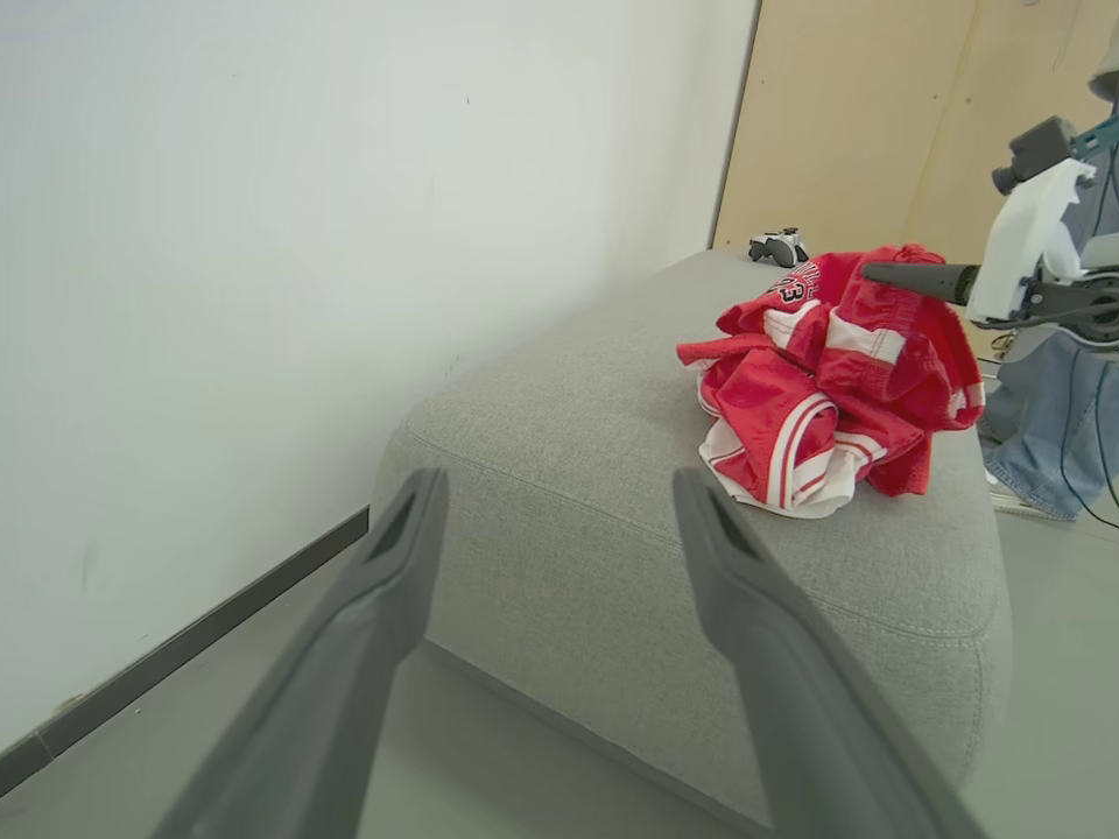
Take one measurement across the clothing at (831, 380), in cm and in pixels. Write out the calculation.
Real size ≈ 19.2 cm
Endpoints: (805, 263), (855, 481)
Apparent size = √((855 − 805)² + (481 − 263)²) = 224 px
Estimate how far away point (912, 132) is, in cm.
164.5
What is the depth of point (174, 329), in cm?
59.4
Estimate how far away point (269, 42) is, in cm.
57.2
